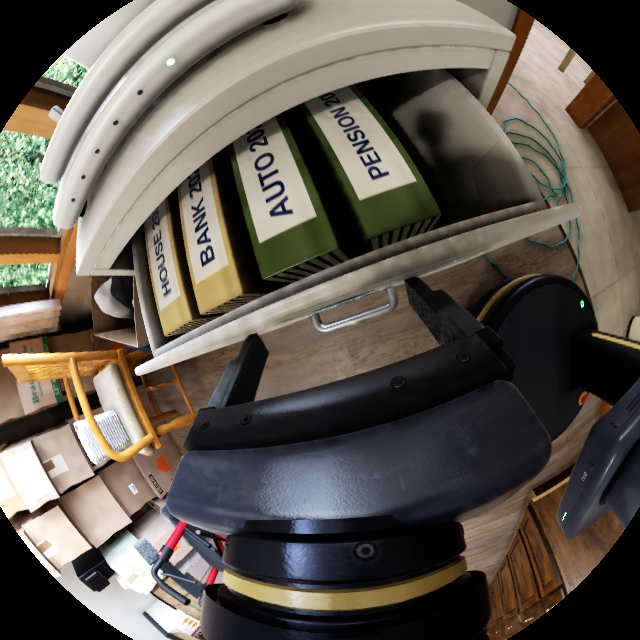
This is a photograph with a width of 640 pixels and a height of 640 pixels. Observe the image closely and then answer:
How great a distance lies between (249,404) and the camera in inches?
2.91

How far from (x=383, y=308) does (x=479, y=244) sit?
0.568 ft

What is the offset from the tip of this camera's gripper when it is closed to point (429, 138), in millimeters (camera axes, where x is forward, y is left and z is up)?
(-1, -104, 185)

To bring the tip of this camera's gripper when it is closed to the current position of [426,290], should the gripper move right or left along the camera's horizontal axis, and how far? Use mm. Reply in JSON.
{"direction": "right", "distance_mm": 53}

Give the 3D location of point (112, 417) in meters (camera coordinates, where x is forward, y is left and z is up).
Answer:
(0.565, 0.847, -0.398)

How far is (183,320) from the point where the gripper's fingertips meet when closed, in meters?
0.118

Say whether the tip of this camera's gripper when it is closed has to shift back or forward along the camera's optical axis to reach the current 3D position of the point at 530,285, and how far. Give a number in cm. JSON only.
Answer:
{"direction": "forward", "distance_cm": 22.8}

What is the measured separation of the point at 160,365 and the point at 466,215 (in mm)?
299

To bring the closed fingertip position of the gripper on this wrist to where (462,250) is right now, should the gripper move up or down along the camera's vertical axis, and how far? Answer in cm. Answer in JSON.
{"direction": "up", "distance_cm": 2.7}

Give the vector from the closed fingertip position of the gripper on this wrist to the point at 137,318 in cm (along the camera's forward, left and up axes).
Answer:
(23.4, 42.4, 0.3)

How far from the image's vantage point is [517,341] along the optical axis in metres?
0.407

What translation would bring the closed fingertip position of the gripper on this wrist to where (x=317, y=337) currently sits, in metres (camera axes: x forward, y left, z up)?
(0.666, 0.017, -0.065)

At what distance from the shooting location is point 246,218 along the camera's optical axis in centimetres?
13.1

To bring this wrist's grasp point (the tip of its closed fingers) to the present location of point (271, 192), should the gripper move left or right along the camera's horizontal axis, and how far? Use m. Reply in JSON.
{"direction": "left", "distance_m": 0.039}

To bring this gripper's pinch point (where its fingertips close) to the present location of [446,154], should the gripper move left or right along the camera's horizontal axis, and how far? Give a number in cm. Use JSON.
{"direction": "right", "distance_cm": 11.1}

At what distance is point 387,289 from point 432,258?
0.545 feet

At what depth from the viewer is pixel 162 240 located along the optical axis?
0.157 m

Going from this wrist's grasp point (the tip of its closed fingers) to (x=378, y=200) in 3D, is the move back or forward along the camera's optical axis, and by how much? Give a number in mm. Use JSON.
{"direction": "back", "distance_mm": 48}

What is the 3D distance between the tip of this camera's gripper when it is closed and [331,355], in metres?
0.673

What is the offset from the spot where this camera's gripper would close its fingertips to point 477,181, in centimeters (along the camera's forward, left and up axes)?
(-3.2, -12.0, 11.1)
